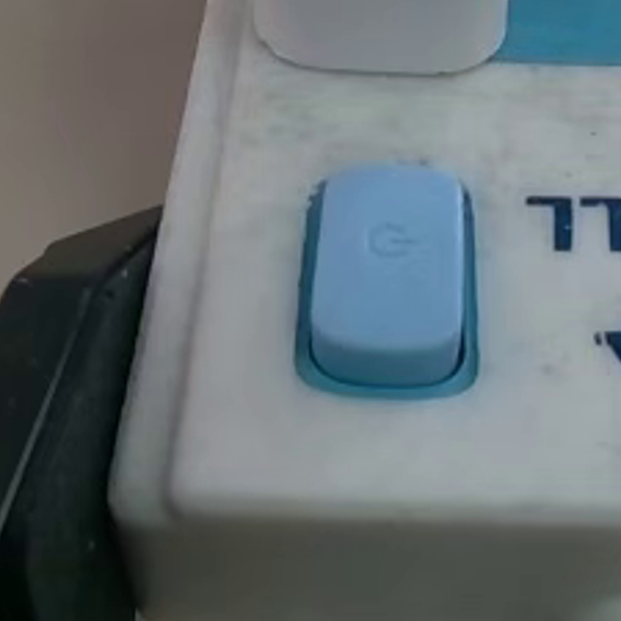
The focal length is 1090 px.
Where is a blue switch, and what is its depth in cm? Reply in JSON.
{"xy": [387, 280], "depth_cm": 7.8}
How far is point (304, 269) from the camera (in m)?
0.081
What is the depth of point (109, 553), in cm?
7.4
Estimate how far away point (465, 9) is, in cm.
9.3
